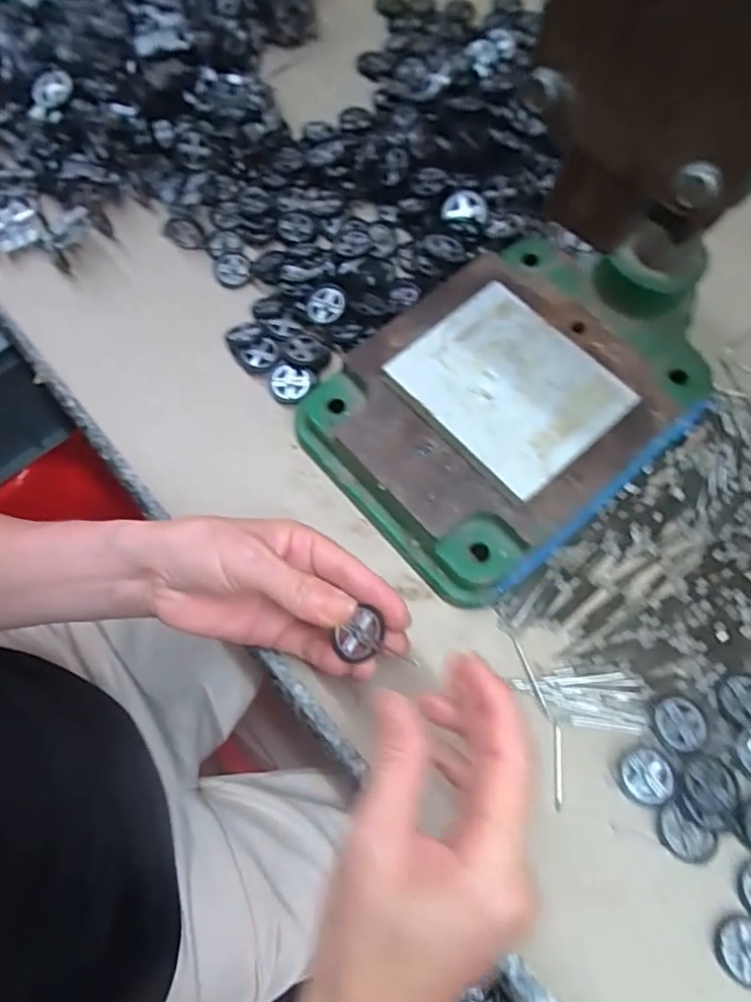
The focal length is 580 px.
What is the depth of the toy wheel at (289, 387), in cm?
37.5
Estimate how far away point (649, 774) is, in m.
0.290
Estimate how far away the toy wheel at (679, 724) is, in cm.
29.7
